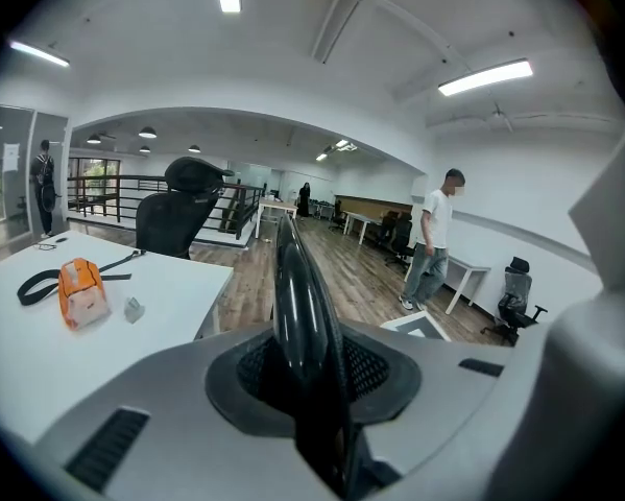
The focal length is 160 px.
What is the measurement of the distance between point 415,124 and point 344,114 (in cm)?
166.2

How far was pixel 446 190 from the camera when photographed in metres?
1.38

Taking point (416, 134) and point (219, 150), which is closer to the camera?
point (416, 134)

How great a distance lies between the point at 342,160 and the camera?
16.220ft

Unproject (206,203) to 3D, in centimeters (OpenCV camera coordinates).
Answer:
(-51.8, -22.7, 65.4)

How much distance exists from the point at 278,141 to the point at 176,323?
17.866ft

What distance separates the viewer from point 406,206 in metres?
3.67

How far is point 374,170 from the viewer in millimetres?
4812

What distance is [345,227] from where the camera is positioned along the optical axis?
544.7cm

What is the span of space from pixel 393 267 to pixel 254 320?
2.99 m

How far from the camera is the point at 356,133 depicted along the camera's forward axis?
2.23 meters

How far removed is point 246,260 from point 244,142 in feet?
13.58

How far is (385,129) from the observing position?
2298 mm

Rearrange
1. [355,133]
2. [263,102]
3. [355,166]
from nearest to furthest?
[263,102]
[355,133]
[355,166]

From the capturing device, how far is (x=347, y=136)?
2221mm

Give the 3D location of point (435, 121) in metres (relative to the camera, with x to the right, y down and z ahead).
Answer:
(2.552, -2.601, 2.129)

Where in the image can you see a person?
(433, 241)

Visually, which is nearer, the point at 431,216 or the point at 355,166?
the point at 431,216
